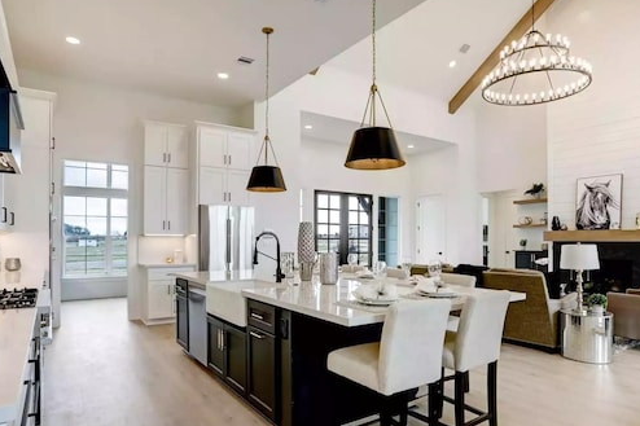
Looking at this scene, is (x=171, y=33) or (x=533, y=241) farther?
(x=533, y=241)

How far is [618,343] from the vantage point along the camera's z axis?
4721 millimetres

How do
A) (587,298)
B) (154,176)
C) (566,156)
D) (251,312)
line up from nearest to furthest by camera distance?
1. (251,312)
2. (587,298)
3. (154,176)
4. (566,156)

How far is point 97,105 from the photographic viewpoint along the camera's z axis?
610 centimetres

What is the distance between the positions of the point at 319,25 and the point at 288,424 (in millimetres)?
3793

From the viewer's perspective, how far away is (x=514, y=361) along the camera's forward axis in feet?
13.4

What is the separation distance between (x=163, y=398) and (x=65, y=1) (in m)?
3.74

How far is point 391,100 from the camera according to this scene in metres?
8.48

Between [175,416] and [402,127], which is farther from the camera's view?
[402,127]

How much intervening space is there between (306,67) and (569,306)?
4285 millimetres

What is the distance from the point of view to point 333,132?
8.66 meters

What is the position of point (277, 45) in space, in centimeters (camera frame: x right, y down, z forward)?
(-48, -192, 485)

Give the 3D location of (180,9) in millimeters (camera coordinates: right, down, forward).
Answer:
(-1357, -1974, 4128)

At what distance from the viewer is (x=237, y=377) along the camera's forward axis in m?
3.12

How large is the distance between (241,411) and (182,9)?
147 inches

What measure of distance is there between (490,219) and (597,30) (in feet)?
14.0

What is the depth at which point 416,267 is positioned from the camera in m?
5.80

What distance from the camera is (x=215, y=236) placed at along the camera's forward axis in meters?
6.06

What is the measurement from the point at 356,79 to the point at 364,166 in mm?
5230

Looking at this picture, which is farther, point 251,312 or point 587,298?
point 587,298

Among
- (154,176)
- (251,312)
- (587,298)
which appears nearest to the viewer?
(251,312)

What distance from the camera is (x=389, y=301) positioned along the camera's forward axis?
213cm

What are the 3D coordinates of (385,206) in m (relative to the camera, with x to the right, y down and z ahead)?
(1.72, -0.15, 10.71)
